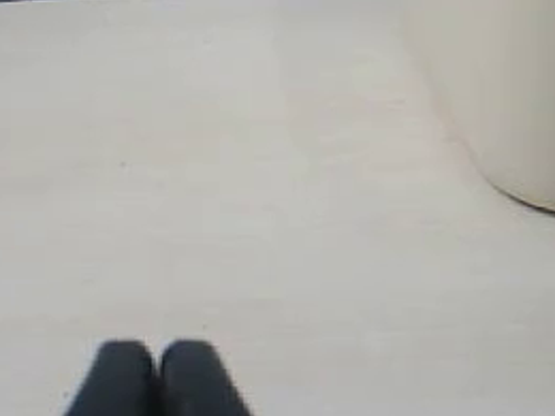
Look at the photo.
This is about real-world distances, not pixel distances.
distance between the spot at pixel (489, 137) and the spot at pixel (218, 267):
126 millimetres
depth of the spot at pixel (218, 267):
433 millimetres
the spot at pixel (489, 173) camera depth:
464 millimetres
lens-to-spot at pixel (489, 137) distance:
454 millimetres
